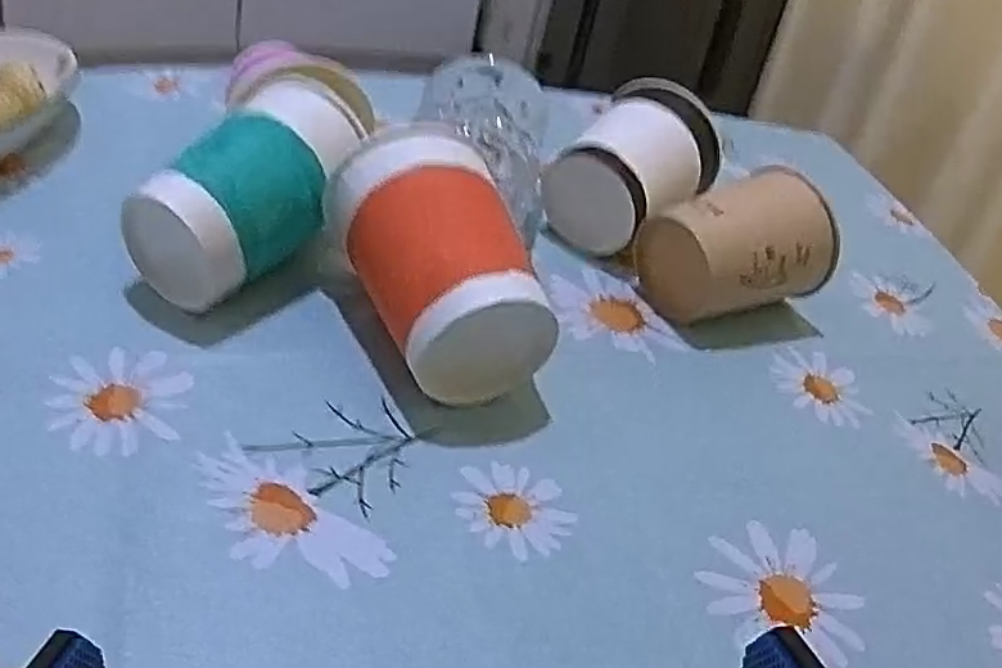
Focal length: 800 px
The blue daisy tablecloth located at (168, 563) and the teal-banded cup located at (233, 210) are 5.2 in apart.
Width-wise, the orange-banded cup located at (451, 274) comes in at 2.3 in.
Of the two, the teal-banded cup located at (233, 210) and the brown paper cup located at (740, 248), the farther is the brown paper cup.
